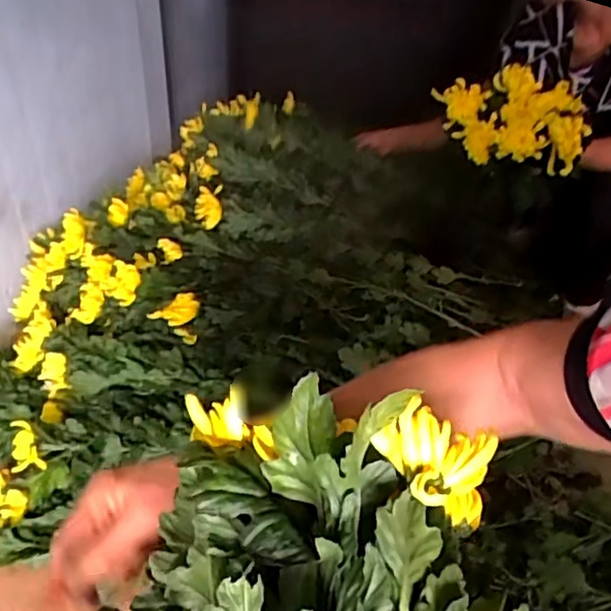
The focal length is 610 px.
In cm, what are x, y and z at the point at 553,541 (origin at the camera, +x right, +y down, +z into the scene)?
(35.3, 33.5, 86.1)

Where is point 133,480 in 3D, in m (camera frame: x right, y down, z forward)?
(-0.111, 0.113, 0.397)

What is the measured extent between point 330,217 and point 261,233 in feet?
0.63

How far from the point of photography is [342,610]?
27.1 cm

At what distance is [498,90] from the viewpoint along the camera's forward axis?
872mm

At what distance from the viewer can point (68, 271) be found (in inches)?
43.17

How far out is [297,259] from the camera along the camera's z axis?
1102mm

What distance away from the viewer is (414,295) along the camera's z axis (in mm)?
1158

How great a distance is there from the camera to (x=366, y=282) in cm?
113.0

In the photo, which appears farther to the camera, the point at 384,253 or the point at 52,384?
the point at 384,253

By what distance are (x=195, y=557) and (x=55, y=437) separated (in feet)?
2.12

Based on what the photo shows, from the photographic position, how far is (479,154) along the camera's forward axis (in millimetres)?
855

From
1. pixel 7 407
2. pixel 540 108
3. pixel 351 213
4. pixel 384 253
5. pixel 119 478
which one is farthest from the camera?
pixel 351 213

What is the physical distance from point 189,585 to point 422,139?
4.233 feet

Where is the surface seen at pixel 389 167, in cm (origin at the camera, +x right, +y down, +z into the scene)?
(19.5, -32.0, 141.4)

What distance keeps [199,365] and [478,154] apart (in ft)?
1.75

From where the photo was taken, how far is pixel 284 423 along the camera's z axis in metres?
0.34

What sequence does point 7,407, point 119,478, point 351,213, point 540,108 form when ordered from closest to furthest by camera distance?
point 119,478 < point 540,108 < point 7,407 < point 351,213

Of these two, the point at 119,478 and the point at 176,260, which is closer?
the point at 119,478

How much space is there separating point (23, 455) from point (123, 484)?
560mm

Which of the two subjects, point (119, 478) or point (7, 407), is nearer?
point (119, 478)

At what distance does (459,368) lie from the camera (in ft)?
1.36

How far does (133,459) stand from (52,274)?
0.39 m
